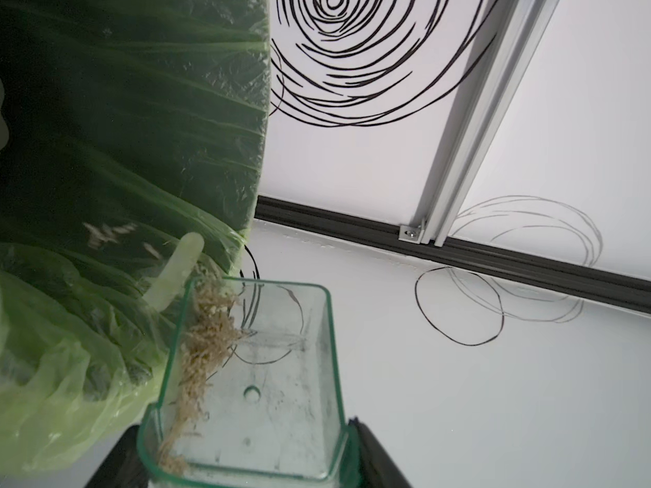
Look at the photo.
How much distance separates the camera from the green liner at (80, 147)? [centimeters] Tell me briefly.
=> Its depth is about 22.1 centimetres.
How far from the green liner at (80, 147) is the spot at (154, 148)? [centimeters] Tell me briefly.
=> I'd say 6.1 centimetres.
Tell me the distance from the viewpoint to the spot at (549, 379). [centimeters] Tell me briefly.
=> I'd say 50.9 centimetres.
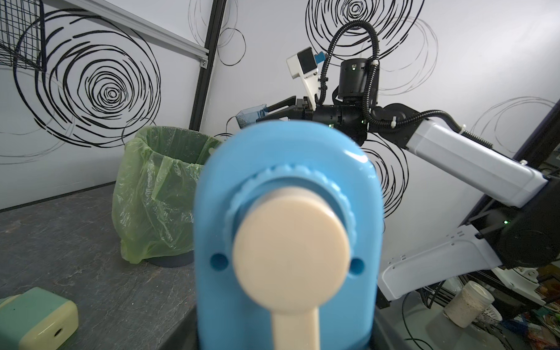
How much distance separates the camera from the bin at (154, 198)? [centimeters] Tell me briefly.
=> Its depth is about 33.4 centimetres.
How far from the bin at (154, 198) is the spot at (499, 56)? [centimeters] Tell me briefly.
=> I'd say 85.2 centimetres.
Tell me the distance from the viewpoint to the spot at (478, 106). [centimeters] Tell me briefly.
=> I'd say 56.4 centimetres.
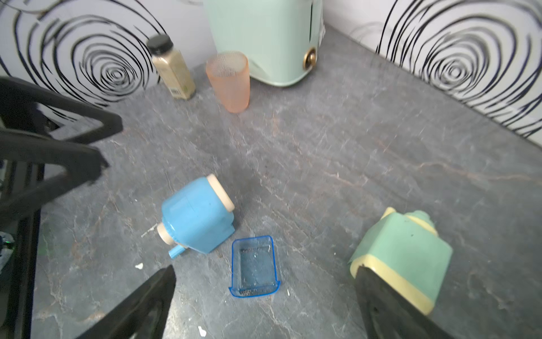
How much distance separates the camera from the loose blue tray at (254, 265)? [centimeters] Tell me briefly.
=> Its depth is about 24.0 centimetres.
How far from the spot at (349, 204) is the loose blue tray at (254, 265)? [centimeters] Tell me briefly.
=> I'd say 15.1 centimetres.
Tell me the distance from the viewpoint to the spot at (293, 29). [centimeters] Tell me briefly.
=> I'd say 30.3 centimetres.
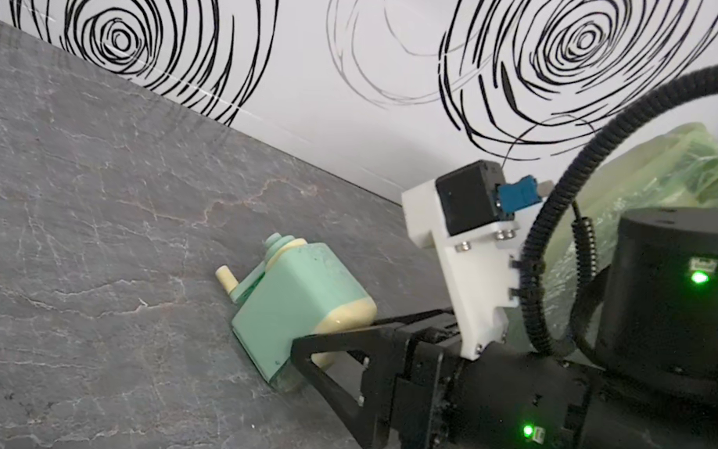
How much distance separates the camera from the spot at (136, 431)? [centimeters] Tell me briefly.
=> Its depth is about 26.5 centimetres.
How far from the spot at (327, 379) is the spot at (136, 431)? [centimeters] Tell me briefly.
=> I'd say 11.9 centimetres.
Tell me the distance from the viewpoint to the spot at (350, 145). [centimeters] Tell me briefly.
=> I'd say 68.6 centimetres.
